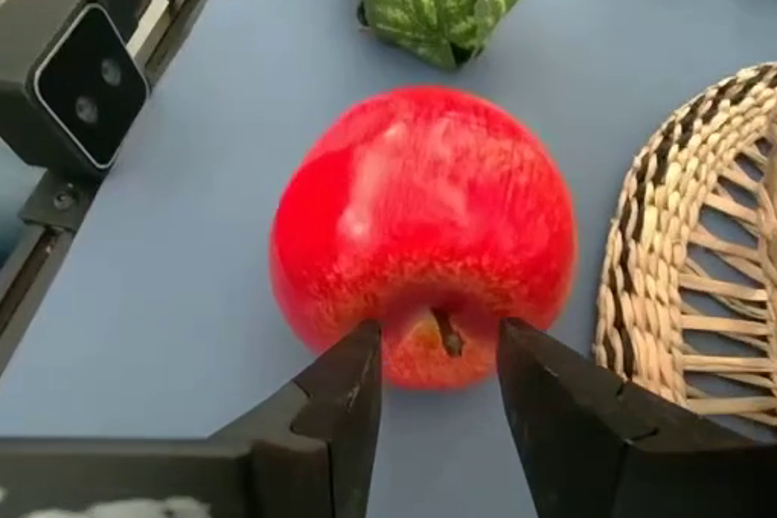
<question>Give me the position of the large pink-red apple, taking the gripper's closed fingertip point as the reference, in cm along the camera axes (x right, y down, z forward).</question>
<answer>(-0.4, -2.1, -0.6)</answer>
